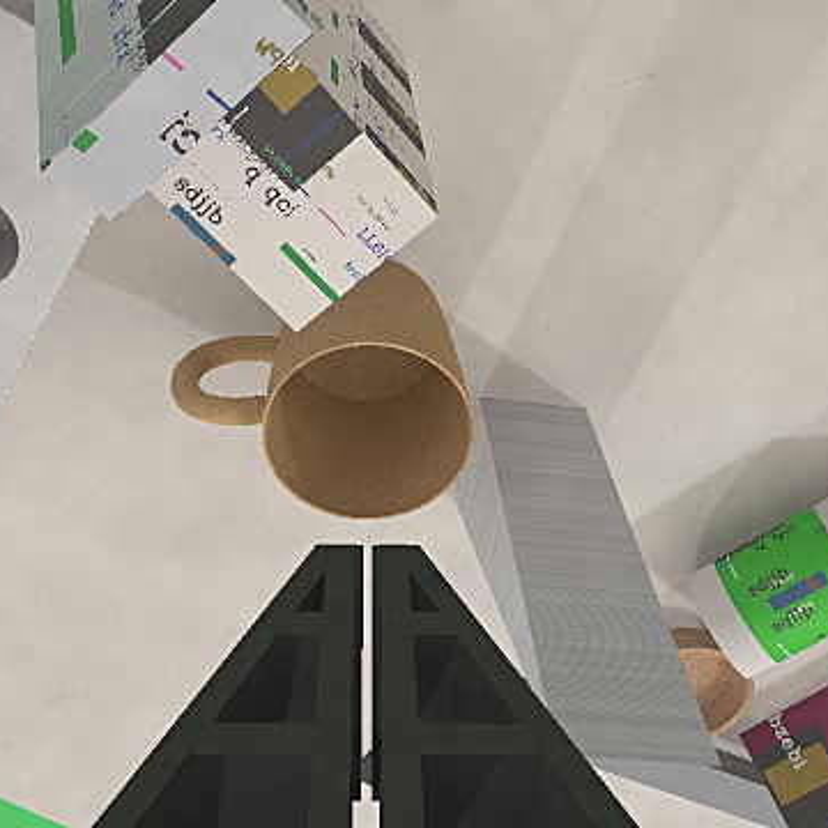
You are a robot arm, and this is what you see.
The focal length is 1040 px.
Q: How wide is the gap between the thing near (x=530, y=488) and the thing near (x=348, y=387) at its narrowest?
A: Around 1 inch
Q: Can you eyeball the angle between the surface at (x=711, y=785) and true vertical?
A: Around 90°
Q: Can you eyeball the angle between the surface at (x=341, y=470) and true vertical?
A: Around 2°
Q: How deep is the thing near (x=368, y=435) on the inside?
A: Around 3 inches
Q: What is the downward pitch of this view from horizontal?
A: Around 58°
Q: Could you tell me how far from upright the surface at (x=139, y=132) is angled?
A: Around 71°
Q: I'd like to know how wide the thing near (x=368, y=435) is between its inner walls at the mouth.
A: Around 3 inches
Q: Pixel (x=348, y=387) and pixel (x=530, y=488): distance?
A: Around 4 inches
